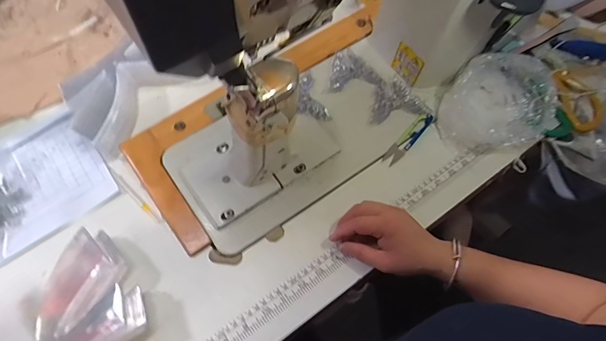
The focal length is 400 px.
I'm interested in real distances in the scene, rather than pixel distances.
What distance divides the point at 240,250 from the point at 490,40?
0.453 m

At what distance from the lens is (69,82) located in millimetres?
589

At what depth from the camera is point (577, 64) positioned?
0.623 metres

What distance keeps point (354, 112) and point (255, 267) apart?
0.259 metres

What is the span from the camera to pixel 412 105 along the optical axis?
597mm

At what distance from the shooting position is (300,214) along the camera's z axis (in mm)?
528

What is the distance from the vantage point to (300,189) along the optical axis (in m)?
0.538

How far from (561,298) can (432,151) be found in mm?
236

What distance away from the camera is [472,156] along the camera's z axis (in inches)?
22.24

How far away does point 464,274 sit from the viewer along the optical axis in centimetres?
44.7

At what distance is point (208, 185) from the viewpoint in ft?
1.724

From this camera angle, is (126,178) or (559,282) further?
(126,178)

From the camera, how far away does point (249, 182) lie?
1.717 ft

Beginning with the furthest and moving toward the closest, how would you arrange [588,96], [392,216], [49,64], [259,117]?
[49,64] > [588,96] > [392,216] > [259,117]

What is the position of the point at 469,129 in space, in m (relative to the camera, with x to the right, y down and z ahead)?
(0.225, -0.056, 0.543)

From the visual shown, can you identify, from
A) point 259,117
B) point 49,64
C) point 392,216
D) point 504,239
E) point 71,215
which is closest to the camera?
point 259,117

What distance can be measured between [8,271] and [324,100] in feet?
1.510

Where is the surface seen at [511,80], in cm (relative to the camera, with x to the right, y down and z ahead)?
(30.0, -12.9, 57.7)

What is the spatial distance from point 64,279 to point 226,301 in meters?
0.182

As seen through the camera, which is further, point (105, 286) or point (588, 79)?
point (588, 79)

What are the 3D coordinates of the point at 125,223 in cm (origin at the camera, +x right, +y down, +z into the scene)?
(-23.1, 6.9, 52.4)

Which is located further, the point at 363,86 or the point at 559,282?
the point at 363,86

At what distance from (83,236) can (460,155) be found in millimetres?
496
